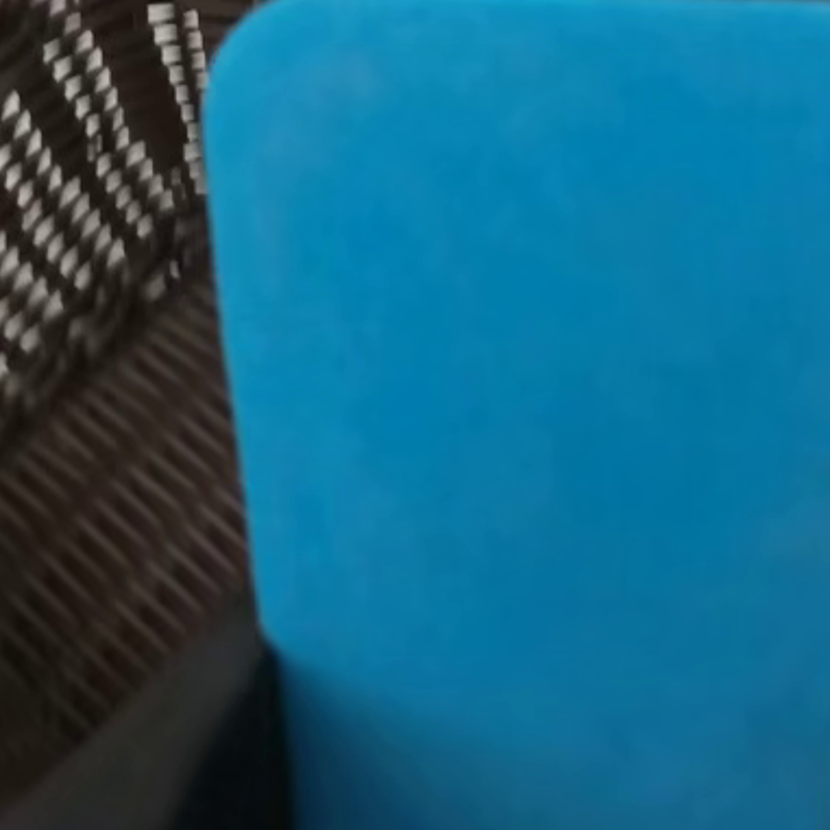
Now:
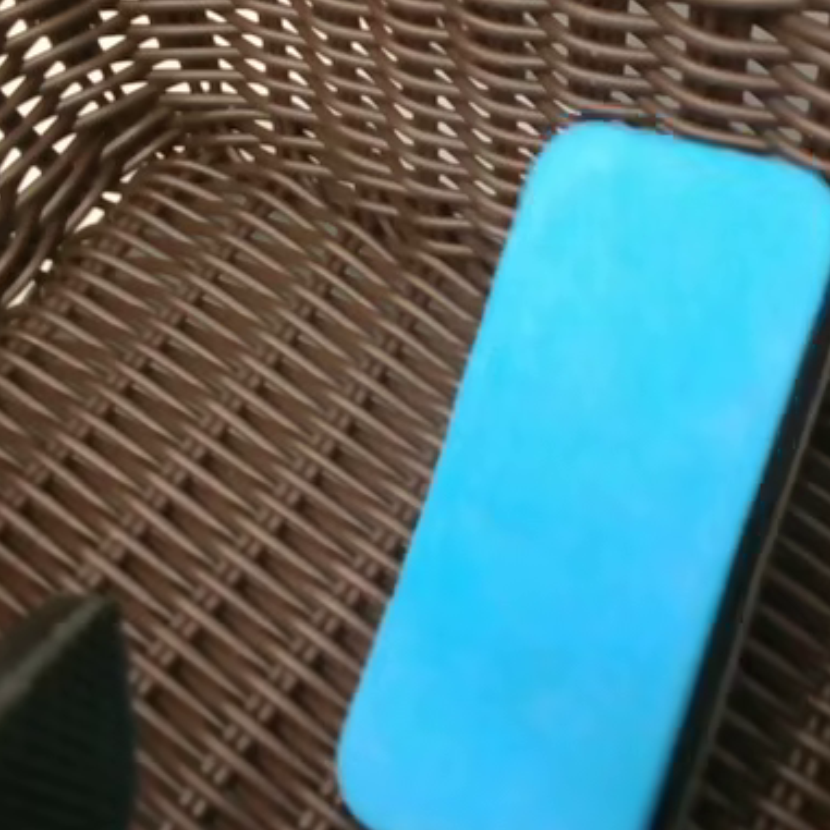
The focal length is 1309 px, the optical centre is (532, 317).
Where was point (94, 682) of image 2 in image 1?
on the gripper
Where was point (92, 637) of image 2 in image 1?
on the gripper
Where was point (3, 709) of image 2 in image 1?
on the gripper
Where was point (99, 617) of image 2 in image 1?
on the gripper
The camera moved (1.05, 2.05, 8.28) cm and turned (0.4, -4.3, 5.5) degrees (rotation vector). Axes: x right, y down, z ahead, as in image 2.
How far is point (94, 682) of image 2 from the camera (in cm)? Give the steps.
Match in image 1: it moves with the camera, so can't triangulate
Depth ≈ 10.3 cm
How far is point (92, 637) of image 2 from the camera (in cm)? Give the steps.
Match in image 1: it moves with the camera, so can't triangulate
Depth ≈ 10.7 cm
